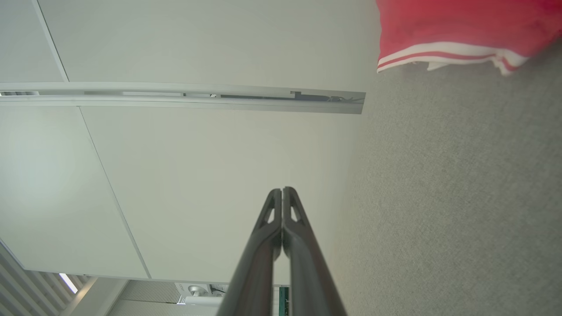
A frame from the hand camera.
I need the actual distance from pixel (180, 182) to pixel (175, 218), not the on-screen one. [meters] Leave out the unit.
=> 0.217
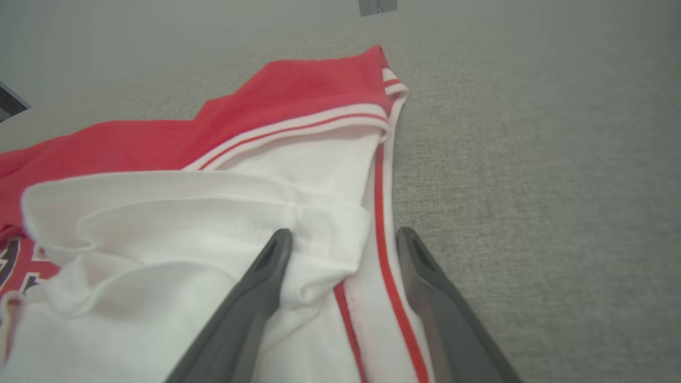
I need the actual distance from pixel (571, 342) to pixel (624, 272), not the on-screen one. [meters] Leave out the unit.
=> 0.030
